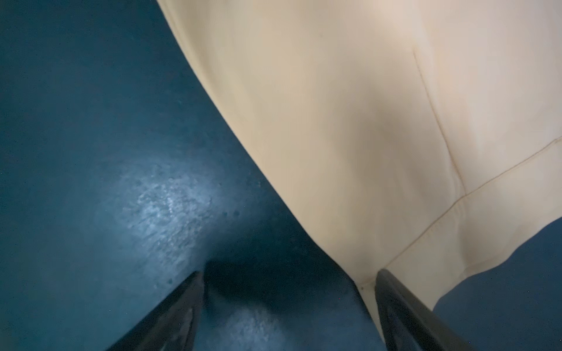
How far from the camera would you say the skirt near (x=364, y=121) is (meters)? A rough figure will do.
I'd say 0.11 m.

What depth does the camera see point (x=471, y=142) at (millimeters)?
The depth is 124 mm.

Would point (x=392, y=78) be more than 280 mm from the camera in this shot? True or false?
False

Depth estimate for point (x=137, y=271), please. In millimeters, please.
Around 97 mm.

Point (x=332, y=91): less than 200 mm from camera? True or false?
True

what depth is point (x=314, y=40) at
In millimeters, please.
Around 109 mm.

